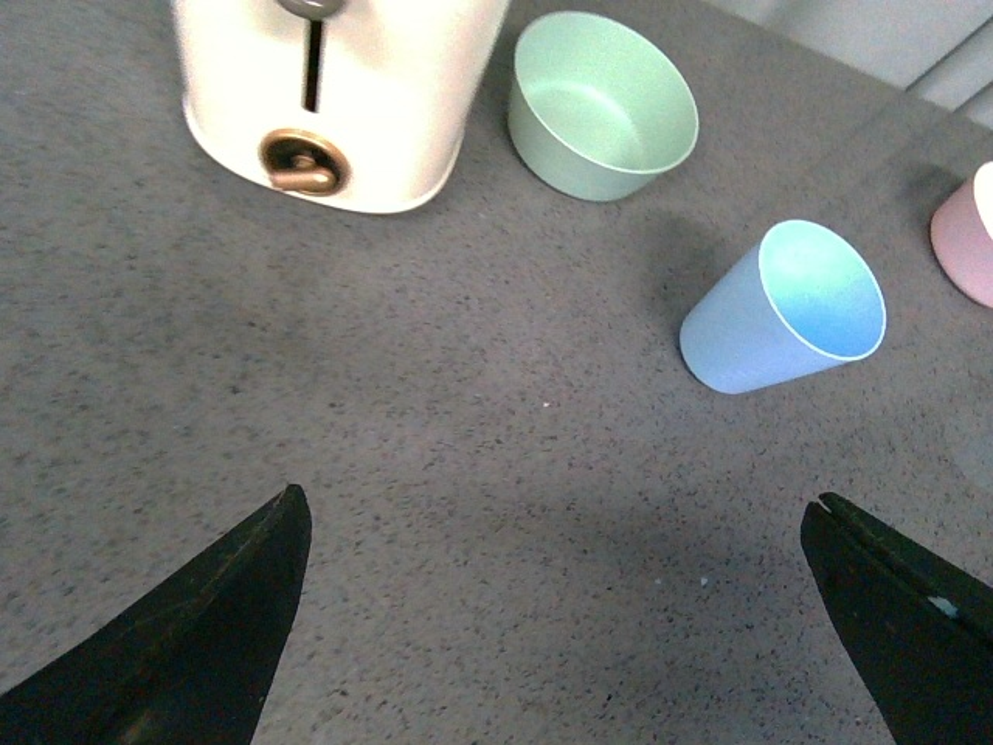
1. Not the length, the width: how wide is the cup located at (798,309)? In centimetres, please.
6.7 cm
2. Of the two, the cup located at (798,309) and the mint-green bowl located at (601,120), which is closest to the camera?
the cup
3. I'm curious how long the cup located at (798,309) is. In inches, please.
3.9 in
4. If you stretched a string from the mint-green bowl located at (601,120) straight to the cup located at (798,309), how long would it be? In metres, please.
0.182 m
